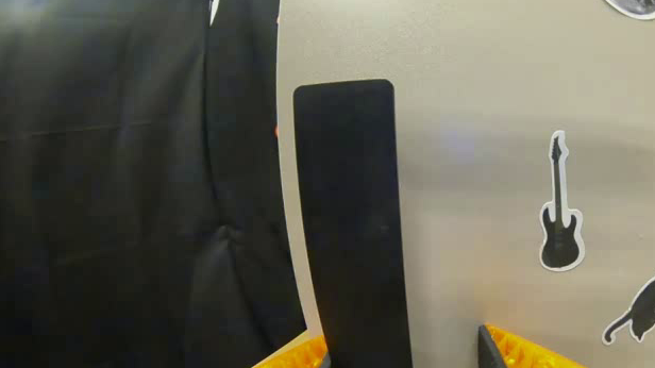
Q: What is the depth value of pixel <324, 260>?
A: Somewhere near 0.117m.
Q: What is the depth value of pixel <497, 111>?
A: Somewhere near 0.115m.
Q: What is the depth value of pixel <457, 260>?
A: Somewhere near 0.127m.
